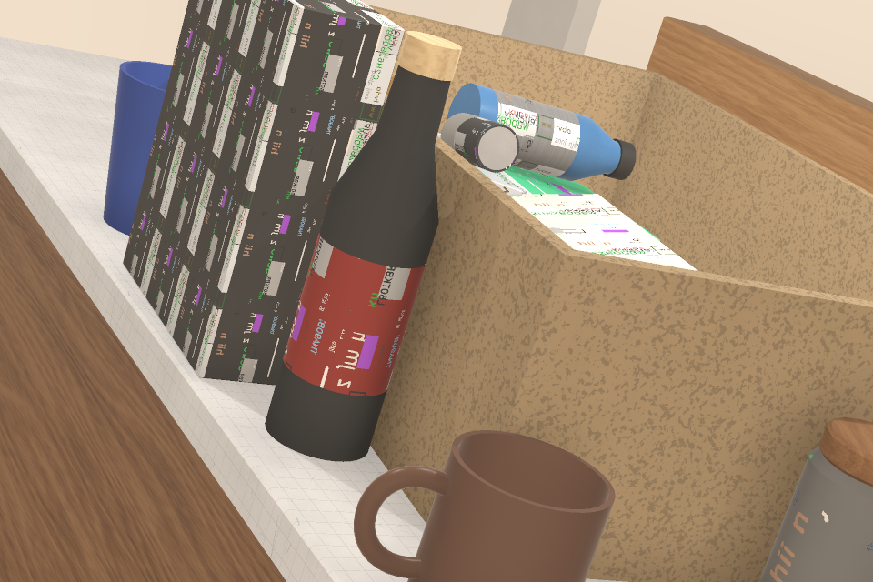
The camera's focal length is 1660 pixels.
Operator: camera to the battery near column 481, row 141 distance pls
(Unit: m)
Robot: Approximately 1.1 m.
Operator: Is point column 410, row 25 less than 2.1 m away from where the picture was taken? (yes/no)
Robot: Yes
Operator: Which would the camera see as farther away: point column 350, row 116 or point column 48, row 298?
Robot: Point column 48, row 298 is farther.
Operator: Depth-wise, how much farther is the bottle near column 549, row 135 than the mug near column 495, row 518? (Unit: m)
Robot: The bottle near column 549, row 135 is farther by 0.5 m.
